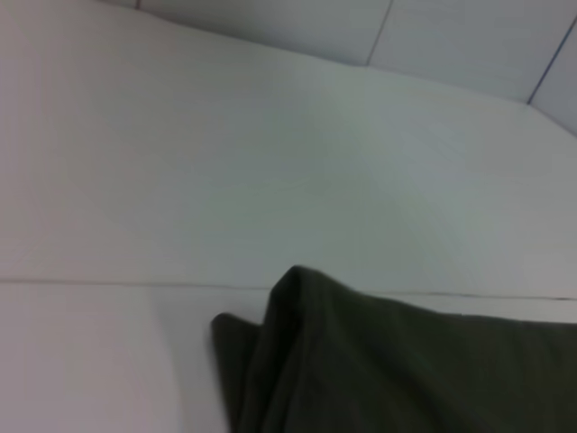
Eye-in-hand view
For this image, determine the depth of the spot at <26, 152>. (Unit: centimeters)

41.4 cm

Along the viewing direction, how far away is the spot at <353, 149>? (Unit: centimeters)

63.1 cm

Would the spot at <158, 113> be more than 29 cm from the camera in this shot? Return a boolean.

true

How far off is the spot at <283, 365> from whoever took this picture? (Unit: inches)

12.1 in

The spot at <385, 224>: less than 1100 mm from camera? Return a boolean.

true

